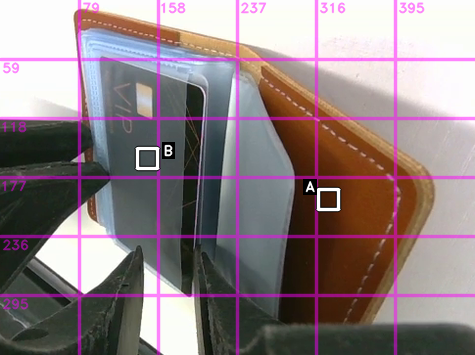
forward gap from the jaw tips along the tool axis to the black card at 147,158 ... 25 millimetres
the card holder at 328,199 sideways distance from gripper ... 46 millimetres right
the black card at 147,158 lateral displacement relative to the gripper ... 7 millimetres left
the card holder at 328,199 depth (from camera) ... 105 millimetres
